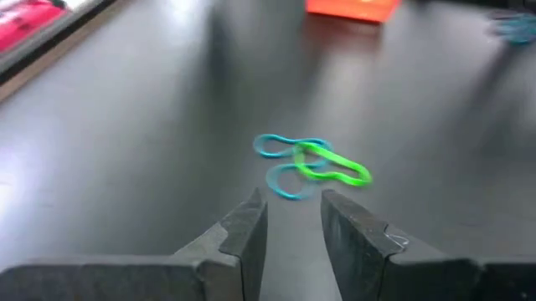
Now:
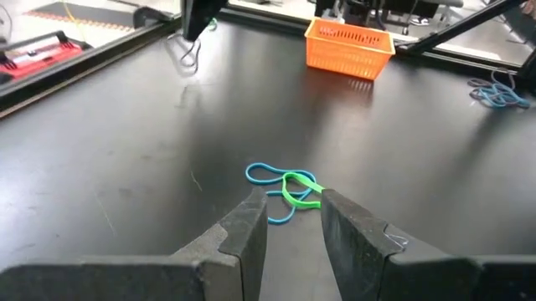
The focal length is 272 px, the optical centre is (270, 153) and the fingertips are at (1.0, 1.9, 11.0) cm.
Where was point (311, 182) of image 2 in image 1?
[326, 151]
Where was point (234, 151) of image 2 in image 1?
[236, 121]
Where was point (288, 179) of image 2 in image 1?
[301, 150]
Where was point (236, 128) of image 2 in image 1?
[238, 95]
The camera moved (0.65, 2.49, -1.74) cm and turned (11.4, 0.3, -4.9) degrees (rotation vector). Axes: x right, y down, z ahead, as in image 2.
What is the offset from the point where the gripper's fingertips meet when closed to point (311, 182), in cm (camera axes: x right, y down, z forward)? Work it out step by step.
Match in image 1: (326, 151)
Lens distortion: small
Corrected for the turn = (326, 151) rotated by (-11.4, -0.3, 4.9) degrees = (323, 211)
Disparity in y = 211 - 182 = 29 px
Pixels from centre = 211 - 153 = 58 px
Depth = (focal length × move down - pixels from centre × move ahead) / disparity = (272 × 2.49 - 58 × (-1.74)) / 29 = (677.28 - (-100.92)) / 29 = 778.2 / 29 = 26.8 cm
Right of the camera = (x - centre x) × depth / focal length = (311 - 270) × 26.8 / 272 = 4.0 cm
Down from the camera = (y - centre y) × depth / focal length = (182 - 153) × 26.8 / 272 = 2.9 cm
From the fingertips = (right, down, depth) - fingertips = (4.0, 2.9, 26.8) - (1.0, 1.9, 11.0) = (3.0, 1.0, 15.8) cm
Is that point where the fingertips would close? no
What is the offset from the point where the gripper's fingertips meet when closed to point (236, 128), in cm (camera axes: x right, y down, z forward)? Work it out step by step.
Match in image 1: (238, 95)
Lens distortion: small
Corrected for the turn = (238, 95) rotated by (-11.4, -0.3, 4.9) degrees = (240, 147)
Disparity in y = 147 - 128 = 19 px
Pixels from centre = 147 - 153 = -6 px
Depth = (focal length × move down - pixels from centre × move ahead) / disparity = (272 × 2.49 - (-6) × (-1.74)) / 19 = (677.28 - 10.44) / 19 = 666.84 / 19 = 35.1 cm
Right of the camera = (x - centre x) × depth / focal length = (236 - 270) × 35.1 / 272 = -4.4 cm
Down from the camera = (y - centre y) × depth / focal length = (128 - 153) × 35.1 / 272 = -3.2 cm
From the fingertips = (right, down, depth) - fingertips = (-4.4, -3.2, 35.1) - (1.0, 1.9, 11.0) = (-5.4, -5.1, 24.1) cm
Is that point where the fingertips would close? no
